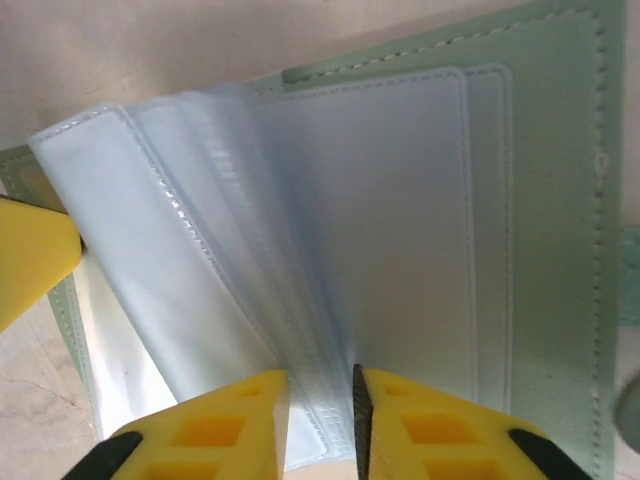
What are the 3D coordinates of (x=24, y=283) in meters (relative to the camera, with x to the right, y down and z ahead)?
(-0.071, 0.010, 0.095)

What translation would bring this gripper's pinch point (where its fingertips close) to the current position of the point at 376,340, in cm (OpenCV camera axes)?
(1.3, -1.1, 0.2)

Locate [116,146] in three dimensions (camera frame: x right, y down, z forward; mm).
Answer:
(-45, -22, 88)

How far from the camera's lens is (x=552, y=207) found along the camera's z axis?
2.99 inches

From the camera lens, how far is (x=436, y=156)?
80mm

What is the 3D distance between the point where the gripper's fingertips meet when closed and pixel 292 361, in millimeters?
10

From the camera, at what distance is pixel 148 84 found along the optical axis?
0.10m

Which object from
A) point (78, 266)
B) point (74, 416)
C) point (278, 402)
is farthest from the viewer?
point (74, 416)

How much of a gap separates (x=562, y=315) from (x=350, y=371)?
4.9 cm

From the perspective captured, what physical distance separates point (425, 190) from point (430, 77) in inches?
0.87

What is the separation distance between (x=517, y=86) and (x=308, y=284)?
0.06m

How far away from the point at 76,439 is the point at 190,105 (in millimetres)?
161

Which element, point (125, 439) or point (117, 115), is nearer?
point (125, 439)

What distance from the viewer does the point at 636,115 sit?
0.07m

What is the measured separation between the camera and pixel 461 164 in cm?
7.9

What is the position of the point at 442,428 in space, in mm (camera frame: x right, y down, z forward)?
(23, 34, 70)

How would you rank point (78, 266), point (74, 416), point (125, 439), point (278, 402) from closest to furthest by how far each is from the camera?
1. point (125, 439)
2. point (278, 402)
3. point (78, 266)
4. point (74, 416)

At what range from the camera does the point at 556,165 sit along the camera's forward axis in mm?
74

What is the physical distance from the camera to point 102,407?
0.480 ft

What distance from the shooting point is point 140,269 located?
9.7 centimetres

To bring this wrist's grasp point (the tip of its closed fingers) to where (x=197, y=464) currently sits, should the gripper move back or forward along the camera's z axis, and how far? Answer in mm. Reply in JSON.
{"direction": "back", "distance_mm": 37}

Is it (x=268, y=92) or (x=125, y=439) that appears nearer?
(x=125, y=439)

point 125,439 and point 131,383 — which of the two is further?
point 131,383

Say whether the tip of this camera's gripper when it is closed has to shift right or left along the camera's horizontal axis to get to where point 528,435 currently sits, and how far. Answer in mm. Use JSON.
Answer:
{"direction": "right", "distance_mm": 32}

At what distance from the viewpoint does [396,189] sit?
84 millimetres

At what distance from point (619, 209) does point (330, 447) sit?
0.283ft

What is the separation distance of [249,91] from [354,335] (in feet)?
0.20
